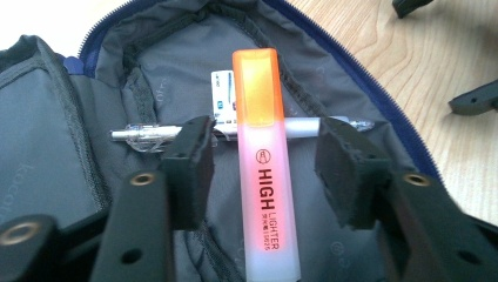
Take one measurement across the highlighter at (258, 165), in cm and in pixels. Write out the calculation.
Physical size ≈ 2.3 cm
Edge pixels: (240, 167), (288, 164)
Size in the image = √((288 − 240)² + (167 − 164)²) = 48 px
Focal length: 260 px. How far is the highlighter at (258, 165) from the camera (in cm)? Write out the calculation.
Distance = focal length × physical size / size in the image = 260 × 2.3 / 48 = 12.5 cm
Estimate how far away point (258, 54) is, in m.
0.13
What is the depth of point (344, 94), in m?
0.15
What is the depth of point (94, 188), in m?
0.12
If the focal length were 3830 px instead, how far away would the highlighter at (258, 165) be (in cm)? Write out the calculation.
Distance = focal length × physical size / size in the image = 3830 × 2.3 / 48 = 183.5 cm
